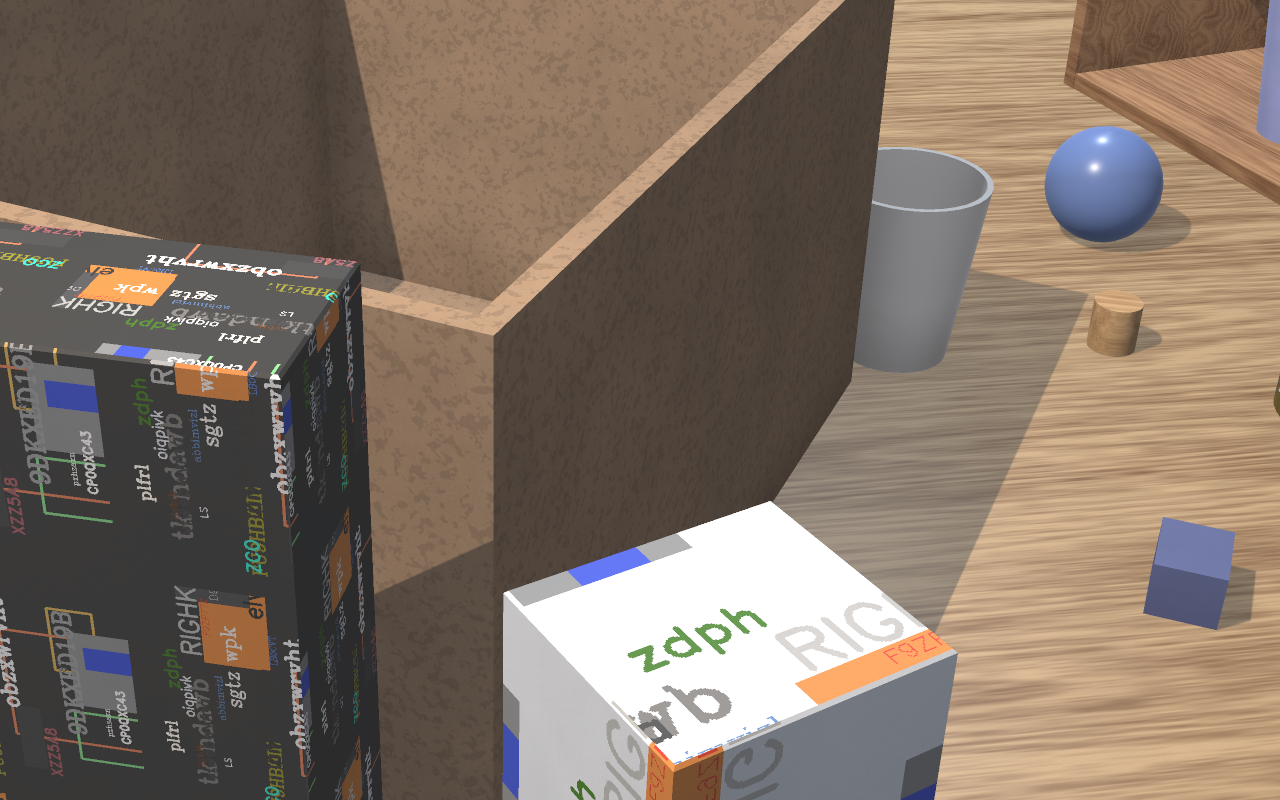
the cylinder at pixel (1114, 323) → the spot at pixel (835, 735) length: 62.3 cm
distance camera to the cup at pixel (918, 256): 88.0 cm
shallower of the ball at pixel (1103, 184) and the block at pixel (1190, 573): The block
